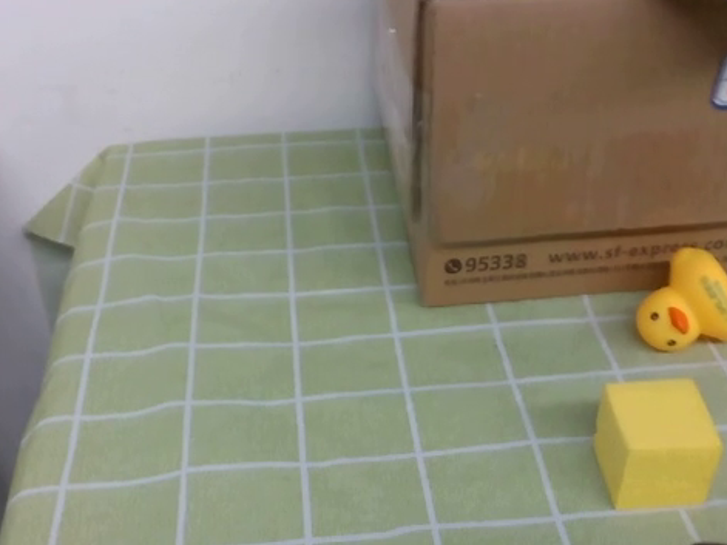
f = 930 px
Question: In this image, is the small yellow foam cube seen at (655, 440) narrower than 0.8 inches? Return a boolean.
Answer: false

